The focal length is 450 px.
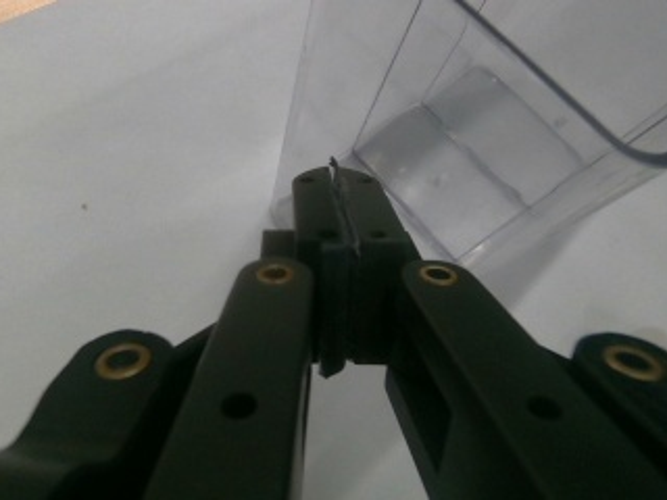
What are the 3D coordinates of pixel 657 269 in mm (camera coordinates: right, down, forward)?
(122, 8, 180)

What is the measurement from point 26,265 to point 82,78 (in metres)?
0.075

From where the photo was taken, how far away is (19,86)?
0.502 ft

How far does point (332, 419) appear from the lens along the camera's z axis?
0.132 metres

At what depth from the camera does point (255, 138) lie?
0.167 metres

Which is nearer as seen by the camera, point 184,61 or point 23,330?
point 23,330

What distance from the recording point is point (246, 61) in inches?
7.14

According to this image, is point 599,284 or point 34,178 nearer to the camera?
point 34,178

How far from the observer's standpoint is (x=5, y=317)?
0.404 feet

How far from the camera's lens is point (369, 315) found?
0.294ft

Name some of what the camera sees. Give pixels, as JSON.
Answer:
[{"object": "clear divided container", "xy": [486, 115]}]

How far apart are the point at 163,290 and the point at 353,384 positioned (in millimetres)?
65

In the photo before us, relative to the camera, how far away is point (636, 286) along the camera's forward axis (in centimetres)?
17.4

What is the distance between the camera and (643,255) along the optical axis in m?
0.181

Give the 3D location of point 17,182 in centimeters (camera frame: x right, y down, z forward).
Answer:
(-10.3, -2.2, 13.9)

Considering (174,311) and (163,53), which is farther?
(163,53)
